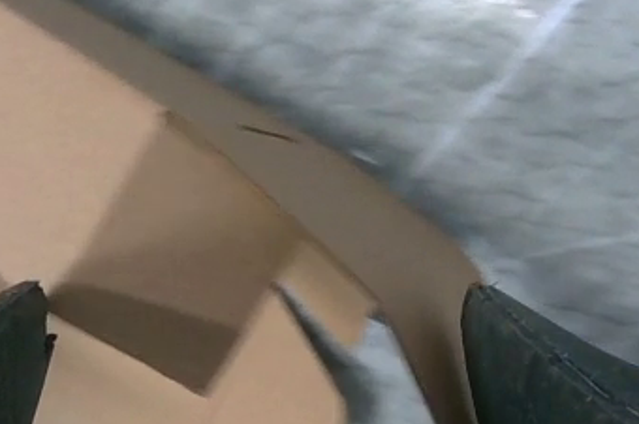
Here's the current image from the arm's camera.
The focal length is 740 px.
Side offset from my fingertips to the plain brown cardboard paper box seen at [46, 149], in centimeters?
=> Left 4 centimeters.
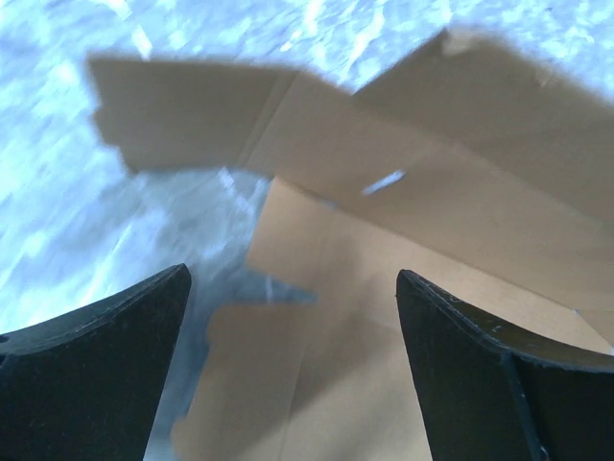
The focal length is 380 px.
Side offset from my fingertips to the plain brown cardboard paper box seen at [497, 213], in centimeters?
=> Right 8 centimeters.
